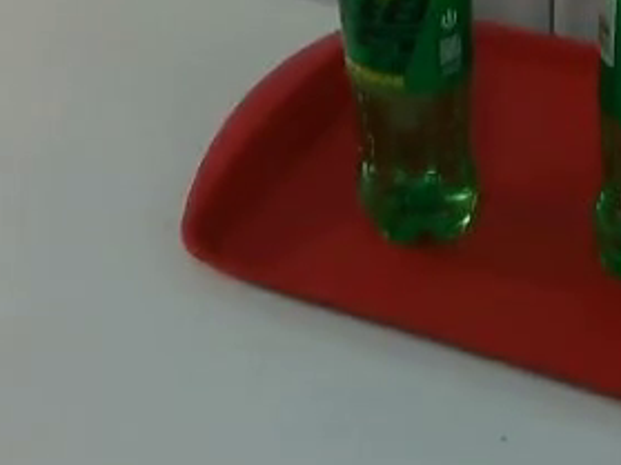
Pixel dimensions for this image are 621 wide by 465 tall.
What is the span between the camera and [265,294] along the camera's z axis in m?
0.676

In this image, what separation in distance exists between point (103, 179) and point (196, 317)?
5.21 inches

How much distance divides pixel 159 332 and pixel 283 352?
64 mm

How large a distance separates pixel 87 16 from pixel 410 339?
0.375 m

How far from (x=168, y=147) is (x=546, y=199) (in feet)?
0.720

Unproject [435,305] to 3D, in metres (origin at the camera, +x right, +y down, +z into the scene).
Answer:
(0.059, 0.035, 0.649)

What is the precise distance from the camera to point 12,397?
0.642m

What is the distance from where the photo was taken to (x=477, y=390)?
1.994ft

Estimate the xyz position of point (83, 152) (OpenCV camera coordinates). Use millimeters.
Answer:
(-126, -44, 790)

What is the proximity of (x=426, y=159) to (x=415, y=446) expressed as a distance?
14.7cm

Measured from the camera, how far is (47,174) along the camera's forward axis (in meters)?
0.777

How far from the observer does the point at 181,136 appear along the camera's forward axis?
791 mm

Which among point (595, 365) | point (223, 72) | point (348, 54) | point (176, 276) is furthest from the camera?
point (223, 72)

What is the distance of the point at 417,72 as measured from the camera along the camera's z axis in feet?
2.041

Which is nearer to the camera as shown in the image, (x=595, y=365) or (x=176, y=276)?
(x=595, y=365)

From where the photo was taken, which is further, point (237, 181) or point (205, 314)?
point (237, 181)

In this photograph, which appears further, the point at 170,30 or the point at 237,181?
the point at 170,30

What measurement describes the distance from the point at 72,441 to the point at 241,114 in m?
0.217

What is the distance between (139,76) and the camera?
2.776 ft

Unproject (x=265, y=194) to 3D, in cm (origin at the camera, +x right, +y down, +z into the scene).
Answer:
(-2.3, -2.0, 72.8)

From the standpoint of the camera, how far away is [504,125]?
758 millimetres

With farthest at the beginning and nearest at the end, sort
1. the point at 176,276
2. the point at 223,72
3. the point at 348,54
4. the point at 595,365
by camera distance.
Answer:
the point at 223,72, the point at 176,276, the point at 348,54, the point at 595,365

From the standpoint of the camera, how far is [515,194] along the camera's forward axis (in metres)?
0.709
